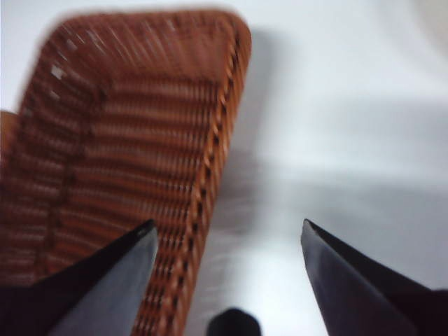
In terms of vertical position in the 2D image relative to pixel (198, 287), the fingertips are further up.
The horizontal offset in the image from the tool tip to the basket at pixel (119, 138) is 10.2 cm to the left.
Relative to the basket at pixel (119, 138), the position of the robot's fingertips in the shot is lower.
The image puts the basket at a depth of 29.4 cm.
